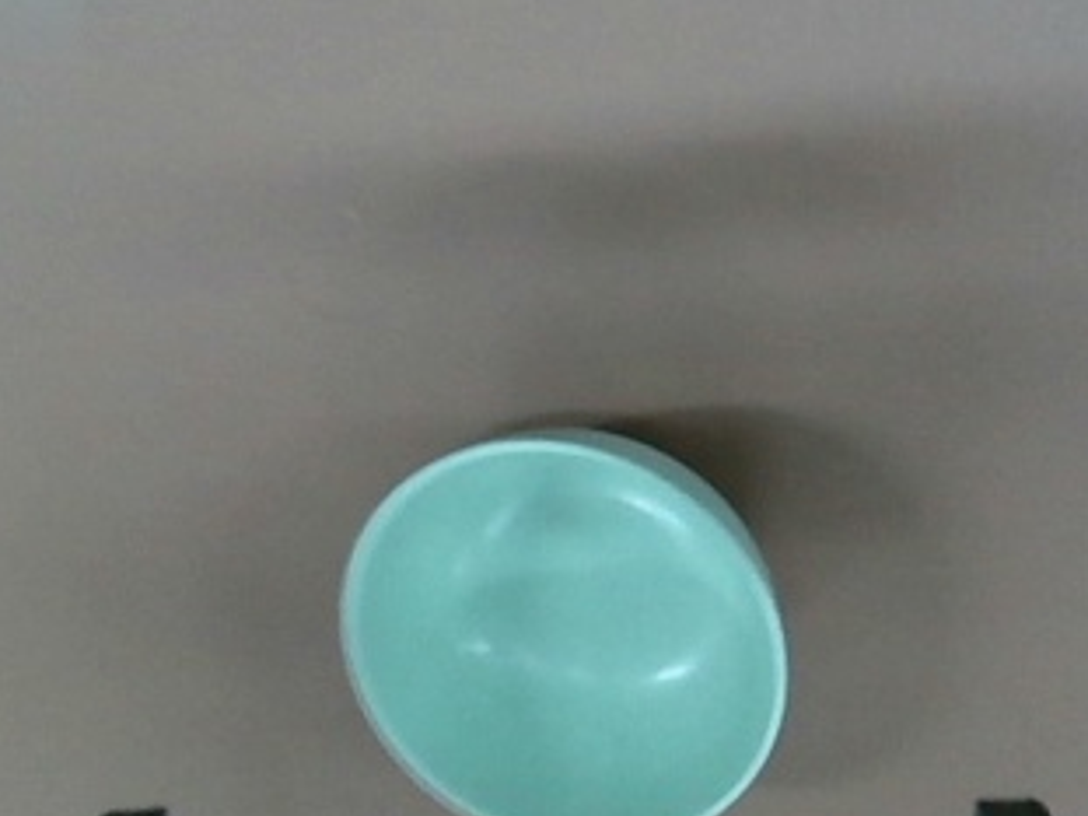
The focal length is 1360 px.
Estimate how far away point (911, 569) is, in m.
0.420
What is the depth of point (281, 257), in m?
0.437
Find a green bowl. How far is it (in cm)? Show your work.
Position in the image: (561, 625)
Edge pixels: (344, 642), (781, 642)
Size in pixels = 781 − 344 = 437 px
True size ≈ 13.2 cm
Depth = focal length × true size ÷ size in pixels = 1360 × 13.2 ÷ 437 = 41.1 cm
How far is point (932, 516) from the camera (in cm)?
41.4
